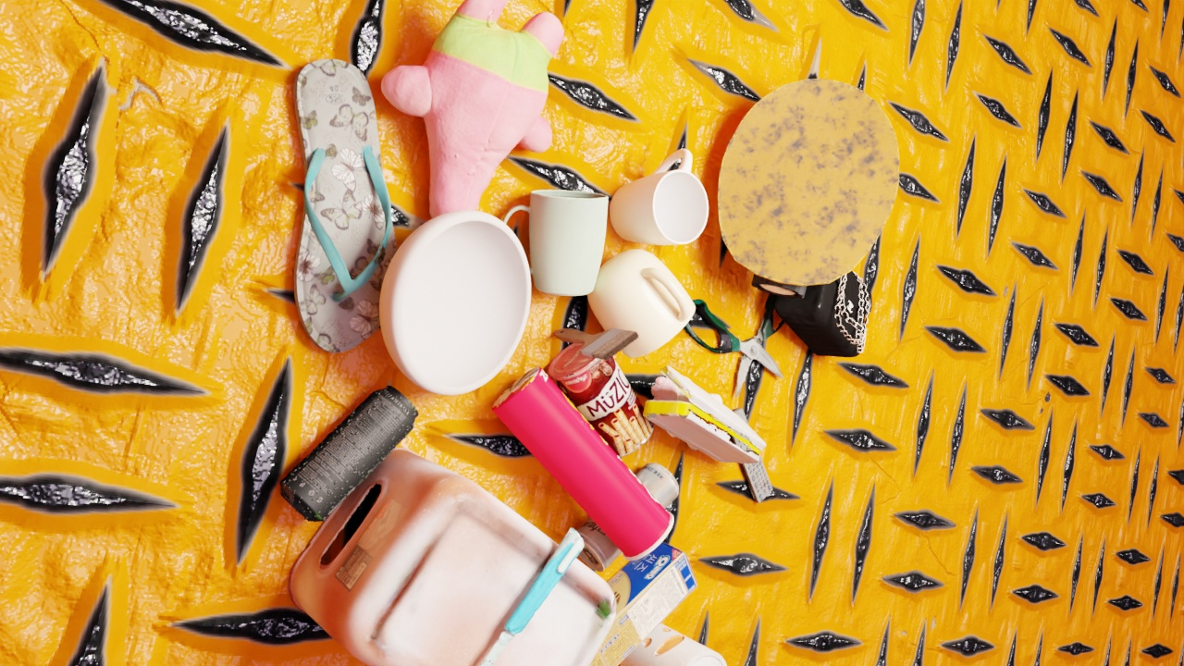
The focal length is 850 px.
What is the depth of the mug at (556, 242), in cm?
89.6
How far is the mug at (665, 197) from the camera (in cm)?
96.4
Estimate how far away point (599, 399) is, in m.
0.906
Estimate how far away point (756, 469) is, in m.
1.114
